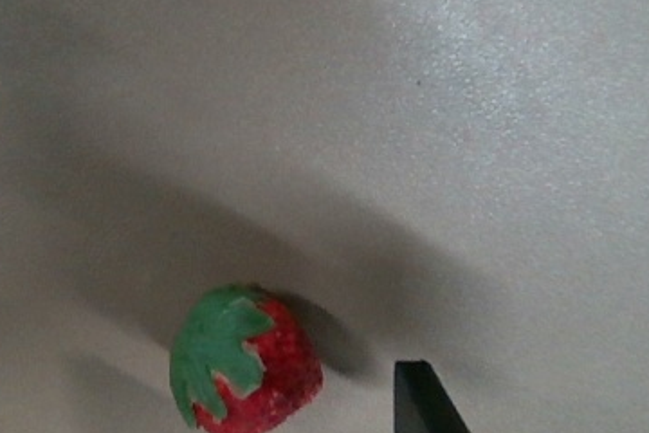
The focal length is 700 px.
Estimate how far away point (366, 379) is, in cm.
16.2
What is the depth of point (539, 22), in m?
0.143
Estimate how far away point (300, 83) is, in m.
0.148
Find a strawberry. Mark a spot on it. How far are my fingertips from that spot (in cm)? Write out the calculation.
Where the fingertips would meet: at (191, 383), depth ≈ 16.4 cm
Strawberry: at (242, 365), depth ≈ 14.4 cm
Ahead = object depth - fingertip depth = 14.4 - 16.4 = -2.0 cm
Right of the fingertips ≈ 1.2 cm
Down from the fingertips ≈ -1.1 cm
Straight-line distance = √(ahead² + right² + down²) = √((-2.0)² + 1.2² + (-1.1)²) = 2.6 cm
